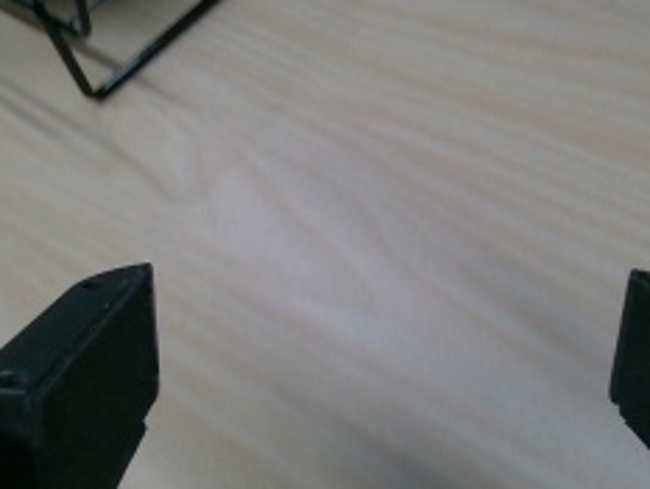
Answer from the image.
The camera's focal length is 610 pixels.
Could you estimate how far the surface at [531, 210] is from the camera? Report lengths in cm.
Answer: 18 centimeters or so.
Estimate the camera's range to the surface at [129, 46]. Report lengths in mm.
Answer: The depth is 233 millimeters.
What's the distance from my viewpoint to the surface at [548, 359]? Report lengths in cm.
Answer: Depth: 16 centimeters.
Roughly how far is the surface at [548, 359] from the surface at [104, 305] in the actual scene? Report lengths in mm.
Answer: It comes to 116 millimeters.
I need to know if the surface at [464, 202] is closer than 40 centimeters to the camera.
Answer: yes
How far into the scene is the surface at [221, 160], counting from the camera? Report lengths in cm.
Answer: Its depth is about 20 centimeters.
